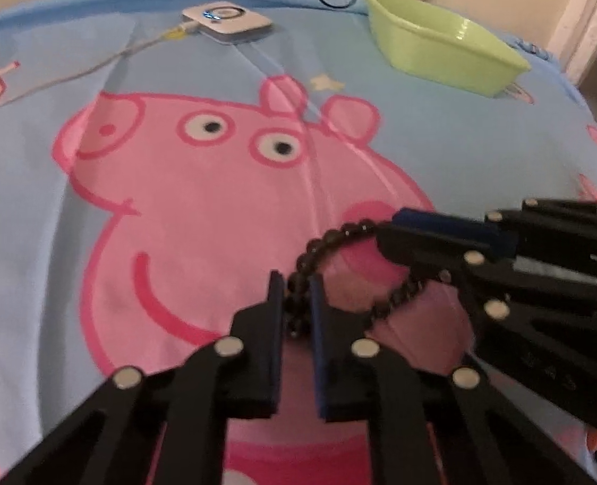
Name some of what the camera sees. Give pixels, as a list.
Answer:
- beaded bracelet (346, 239)

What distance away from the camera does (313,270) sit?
135 millimetres

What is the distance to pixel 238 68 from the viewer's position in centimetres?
22.0

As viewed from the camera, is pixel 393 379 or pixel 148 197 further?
pixel 148 197

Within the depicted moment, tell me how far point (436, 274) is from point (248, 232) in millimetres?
81

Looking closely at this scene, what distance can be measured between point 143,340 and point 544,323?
0.135 m

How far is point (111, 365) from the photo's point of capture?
0.333 ft

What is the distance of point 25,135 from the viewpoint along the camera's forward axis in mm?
151

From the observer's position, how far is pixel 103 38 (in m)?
0.231

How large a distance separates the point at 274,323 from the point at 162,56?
0.239 m

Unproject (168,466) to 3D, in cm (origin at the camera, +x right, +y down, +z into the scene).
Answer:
(-2.3, 4.2, 4.7)

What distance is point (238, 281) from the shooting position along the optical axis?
131 millimetres

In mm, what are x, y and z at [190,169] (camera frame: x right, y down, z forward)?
(-55, -37, 158)

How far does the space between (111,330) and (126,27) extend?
30.5 cm

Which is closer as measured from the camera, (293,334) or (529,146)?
(293,334)

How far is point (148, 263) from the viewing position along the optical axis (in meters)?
0.127

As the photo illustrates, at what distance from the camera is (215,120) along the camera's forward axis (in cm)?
18.3

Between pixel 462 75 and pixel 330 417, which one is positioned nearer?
pixel 330 417
